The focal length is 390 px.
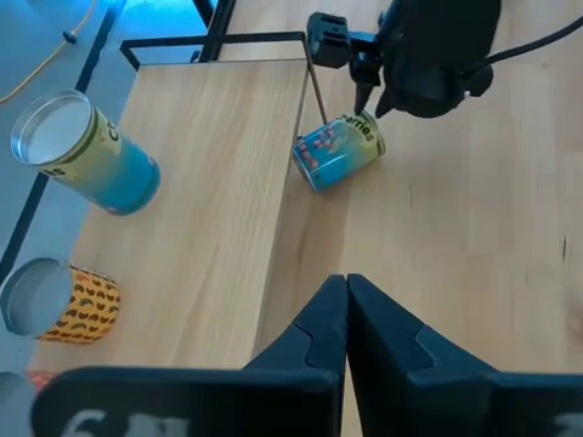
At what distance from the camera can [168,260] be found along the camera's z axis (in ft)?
1.15

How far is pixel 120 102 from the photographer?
192.0 cm

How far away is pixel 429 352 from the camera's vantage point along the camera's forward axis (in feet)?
0.20

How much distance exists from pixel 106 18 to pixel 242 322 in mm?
2470

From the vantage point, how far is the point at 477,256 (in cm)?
42.9

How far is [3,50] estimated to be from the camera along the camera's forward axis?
2.33 metres

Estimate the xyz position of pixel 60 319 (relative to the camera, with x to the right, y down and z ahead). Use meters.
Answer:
(-0.168, 0.074, 0.289)

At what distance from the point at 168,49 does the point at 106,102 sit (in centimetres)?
176.0

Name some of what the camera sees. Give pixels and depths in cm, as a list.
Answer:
- blue can (338,151): 44.8 cm
- shelf (218,182): 36.8 cm

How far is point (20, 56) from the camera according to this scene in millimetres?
2270

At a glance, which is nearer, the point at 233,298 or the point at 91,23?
the point at 233,298

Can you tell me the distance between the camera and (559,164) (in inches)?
17.58

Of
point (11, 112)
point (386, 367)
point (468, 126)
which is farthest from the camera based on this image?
point (11, 112)

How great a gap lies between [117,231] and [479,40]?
33.6 cm

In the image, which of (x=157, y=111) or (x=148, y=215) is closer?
(x=148, y=215)

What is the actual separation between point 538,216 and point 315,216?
25.6cm

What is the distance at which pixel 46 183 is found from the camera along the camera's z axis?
182.1 centimetres

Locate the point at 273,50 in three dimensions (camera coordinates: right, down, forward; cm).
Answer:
(-2.7, -26.2, 61.4)
